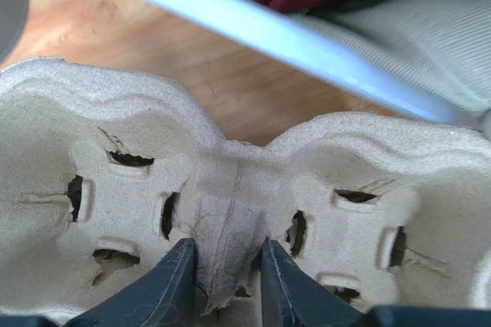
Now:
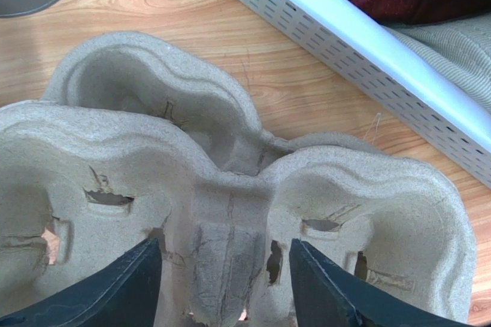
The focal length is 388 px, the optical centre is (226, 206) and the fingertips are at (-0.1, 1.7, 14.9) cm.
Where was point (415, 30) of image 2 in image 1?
[348, 18]
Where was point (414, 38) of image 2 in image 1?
[346, 26]
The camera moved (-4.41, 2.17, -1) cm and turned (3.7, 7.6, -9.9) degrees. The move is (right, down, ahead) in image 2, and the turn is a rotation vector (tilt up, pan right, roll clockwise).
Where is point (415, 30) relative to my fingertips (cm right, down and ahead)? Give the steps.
Match in image 1: (348, 18)
Lens distortion: small
Without the rotation = (348, 18) rotated by (-3.7, -7.6, 9.9) degrees = (317, 72)
Disparity in x = 317 − 415 = -98 px
Pixels from centre = 317 − 226 = 91 px
Depth = (focal length × move right − pixels from centre × move ahead) / disparity = (388 × (-4.41) − 91 × (-1)) / (-98) = (-1711.08 − (-91)) / (-98) = -1620.08 / (-98) = 16.5 cm
Right of the camera ≈ 8.2 cm
Down from the camera ≈ -7.6 cm
Offset = (right, down, depth) − fingertips = (8.2, -7.6, 16.5) − (-0.1, 1.7, 14.9) = (8.3, -9.3, 1.6) cm
If I closed now, would that point be between the fingertips? no
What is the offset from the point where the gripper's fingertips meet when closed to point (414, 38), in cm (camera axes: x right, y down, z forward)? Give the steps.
Match in image 1: (346, 26)
Lens distortion: small
Without the rotation = (346, 26) rotated by (-3.7, -7.6, 9.9) degrees = (314, 79)
Disparity in x = 314 − 414 = -100 px
Pixels from centre = 314 − 226 = 88 px
Depth = (focal length × move right − pixels from centre × move ahead) / disparity = (388 × (-4.41) − 88 × (-1)) / (-100) = (-1711.08 − (-88)) / (-100) = -1623.08 / (-100) = 16.2 cm
Right of the camera ≈ 8.0 cm
Down from the camera ≈ -7.1 cm
Offset = (right, down, depth) − fingertips = (8.0, -7.1, 16.2) − (-0.1, 1.7, 14.9) = (8.1, -8.8, 1.3) cm
If I closed now, would that point be between the fingertips? no
